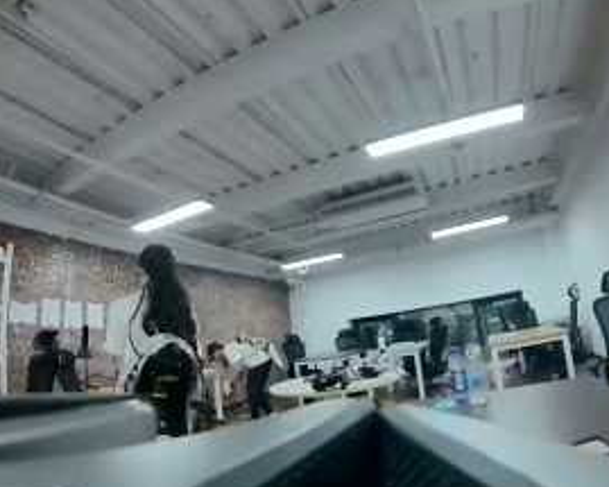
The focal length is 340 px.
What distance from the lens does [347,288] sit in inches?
203.95

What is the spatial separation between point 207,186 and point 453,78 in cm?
309.1

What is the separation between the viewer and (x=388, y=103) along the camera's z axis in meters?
2.84

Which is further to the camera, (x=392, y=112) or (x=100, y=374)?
(x=100, y=374)

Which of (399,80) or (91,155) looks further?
(91,155)

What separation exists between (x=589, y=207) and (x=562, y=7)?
2.42m

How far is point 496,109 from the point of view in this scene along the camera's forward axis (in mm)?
1976

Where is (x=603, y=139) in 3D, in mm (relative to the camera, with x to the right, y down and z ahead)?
(2796, -989, 2371)

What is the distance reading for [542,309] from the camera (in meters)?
4.00

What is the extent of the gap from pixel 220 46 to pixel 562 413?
8.811 feet

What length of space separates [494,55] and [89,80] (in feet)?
10.53

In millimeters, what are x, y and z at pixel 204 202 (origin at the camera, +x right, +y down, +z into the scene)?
(-953, -379, 3273)

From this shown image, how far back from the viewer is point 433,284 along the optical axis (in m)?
4.67

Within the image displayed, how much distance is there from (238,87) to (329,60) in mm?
633

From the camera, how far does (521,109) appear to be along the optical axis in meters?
1.94

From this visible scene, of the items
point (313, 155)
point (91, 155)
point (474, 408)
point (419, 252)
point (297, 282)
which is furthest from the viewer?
point (297, 282)

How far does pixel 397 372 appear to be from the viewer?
233.7 cm

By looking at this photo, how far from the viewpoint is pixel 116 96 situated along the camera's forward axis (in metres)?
2.59

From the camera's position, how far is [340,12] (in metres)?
1.84

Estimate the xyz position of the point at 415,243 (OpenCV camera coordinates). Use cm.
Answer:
(159.2, 0.9, 474.4)

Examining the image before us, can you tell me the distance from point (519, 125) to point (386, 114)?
52.84 inches

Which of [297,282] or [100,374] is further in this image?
[297,282]

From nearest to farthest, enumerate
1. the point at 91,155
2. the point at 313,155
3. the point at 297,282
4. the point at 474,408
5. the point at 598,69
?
the point at 474,408
the point at 598,69
the point at 91,155
the point at 313,155
the point at 297,282
